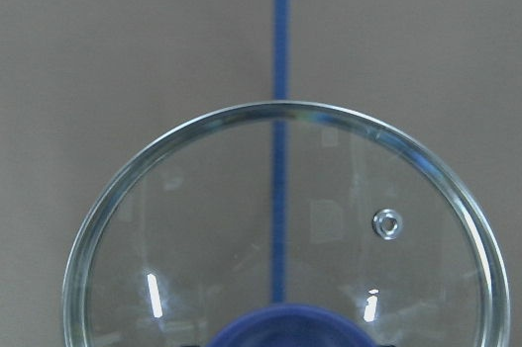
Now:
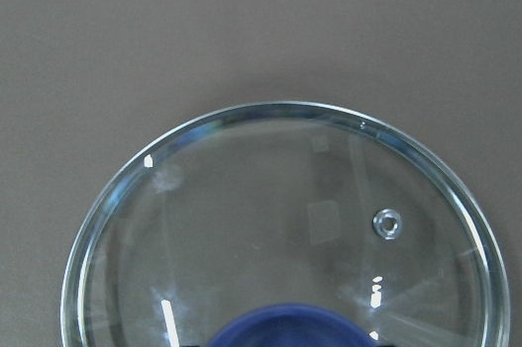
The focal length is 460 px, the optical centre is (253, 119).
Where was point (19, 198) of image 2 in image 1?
out of view
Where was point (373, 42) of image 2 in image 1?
out of view
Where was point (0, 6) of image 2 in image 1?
out of view
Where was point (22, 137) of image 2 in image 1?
out of view
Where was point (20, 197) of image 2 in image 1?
out of view
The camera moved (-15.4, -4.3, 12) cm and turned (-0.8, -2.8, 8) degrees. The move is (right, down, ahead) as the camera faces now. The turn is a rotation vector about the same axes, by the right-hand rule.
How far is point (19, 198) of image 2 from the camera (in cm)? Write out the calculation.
Same point in image 1: out of view, so can't triangulate
Estimated depth ≈ 19.7 cm
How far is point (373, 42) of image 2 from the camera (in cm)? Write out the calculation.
Same point in image 1: out of view, so can't triangulate
Estimated depth ≈ 18.9 cm
